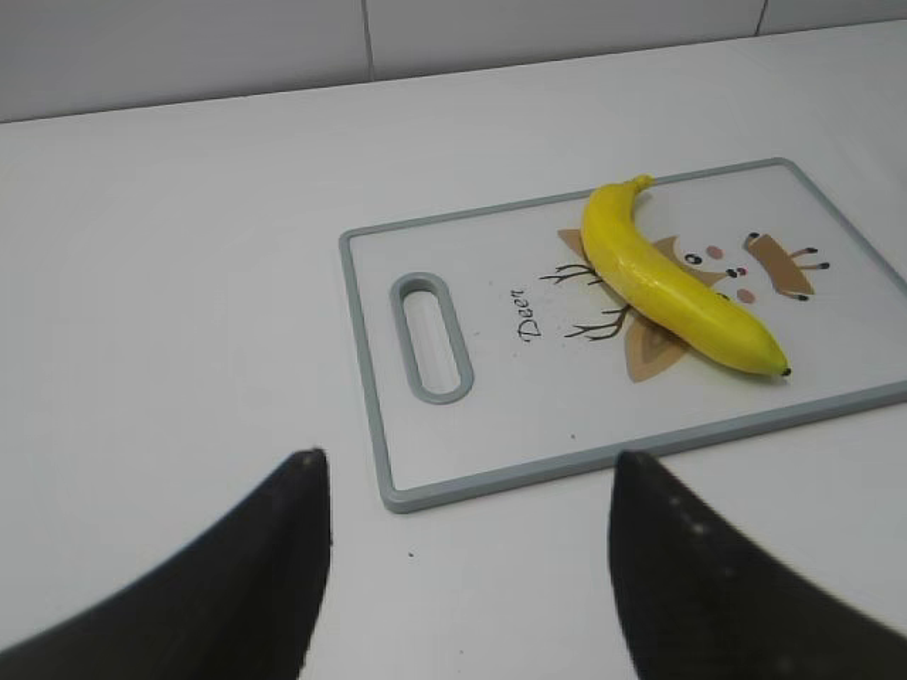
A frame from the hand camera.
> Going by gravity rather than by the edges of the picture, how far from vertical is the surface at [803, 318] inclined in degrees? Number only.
88
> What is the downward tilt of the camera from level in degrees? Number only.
51
